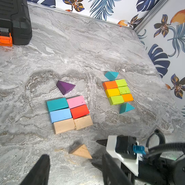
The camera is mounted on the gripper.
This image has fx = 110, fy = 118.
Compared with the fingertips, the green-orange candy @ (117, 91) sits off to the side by 16.2 centimeters to the right.
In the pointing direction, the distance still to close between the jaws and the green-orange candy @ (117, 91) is 34.5 centimeters.
